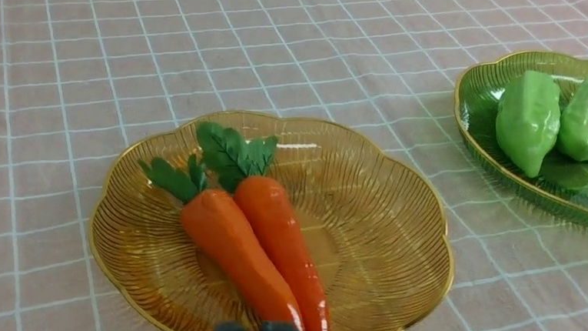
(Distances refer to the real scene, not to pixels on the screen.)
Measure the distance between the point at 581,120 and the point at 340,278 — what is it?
0.259m

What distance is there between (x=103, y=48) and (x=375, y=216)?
0.349 metres

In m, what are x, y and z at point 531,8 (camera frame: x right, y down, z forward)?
(0.289, -0.191, 0.890)

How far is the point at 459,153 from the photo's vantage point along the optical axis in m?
0.627

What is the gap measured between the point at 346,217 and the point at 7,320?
25.6 cm

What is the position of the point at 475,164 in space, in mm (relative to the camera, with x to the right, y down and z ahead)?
(156, -1, 614)

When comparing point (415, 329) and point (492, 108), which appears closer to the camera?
point (415, 329)

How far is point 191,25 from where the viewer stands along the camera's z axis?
76.4 cm

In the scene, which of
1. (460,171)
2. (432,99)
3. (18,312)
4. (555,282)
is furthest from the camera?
(432,99)

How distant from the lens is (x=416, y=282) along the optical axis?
47.4 cm

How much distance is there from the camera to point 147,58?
0.702m

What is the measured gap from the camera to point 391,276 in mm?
491

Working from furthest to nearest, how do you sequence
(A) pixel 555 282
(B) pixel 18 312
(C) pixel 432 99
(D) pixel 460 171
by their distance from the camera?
(C) pixel 432 99, (D) pixel 460 171, (A) pixel 555 282, (B) pixel 18 312

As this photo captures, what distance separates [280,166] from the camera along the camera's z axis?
1.828ft

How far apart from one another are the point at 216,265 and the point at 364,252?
0.360ft

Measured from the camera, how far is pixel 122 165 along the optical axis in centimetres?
50.3

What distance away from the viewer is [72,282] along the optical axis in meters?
0.462

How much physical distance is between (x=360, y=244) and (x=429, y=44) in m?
0.343

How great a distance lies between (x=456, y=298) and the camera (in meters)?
0.491

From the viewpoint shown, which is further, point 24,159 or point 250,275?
point 24,159

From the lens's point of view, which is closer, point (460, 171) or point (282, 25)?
point (460, 171)

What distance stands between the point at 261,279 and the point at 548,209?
0.248m

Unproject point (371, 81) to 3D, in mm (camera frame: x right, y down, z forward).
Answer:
(78, -84, 712)
